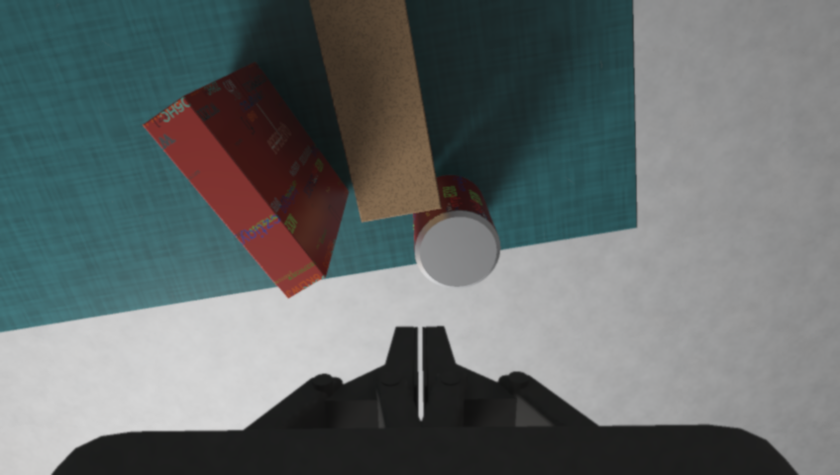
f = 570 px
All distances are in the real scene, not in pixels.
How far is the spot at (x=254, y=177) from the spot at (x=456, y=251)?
7.2 inches
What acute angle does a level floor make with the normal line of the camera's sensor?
67 degrees
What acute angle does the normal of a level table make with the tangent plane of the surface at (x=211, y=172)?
90 degrees
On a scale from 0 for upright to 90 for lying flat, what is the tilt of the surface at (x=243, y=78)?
0 degrees
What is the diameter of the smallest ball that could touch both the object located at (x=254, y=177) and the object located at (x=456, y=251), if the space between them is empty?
2.6 inches
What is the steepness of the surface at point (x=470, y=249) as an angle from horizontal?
0 degrees
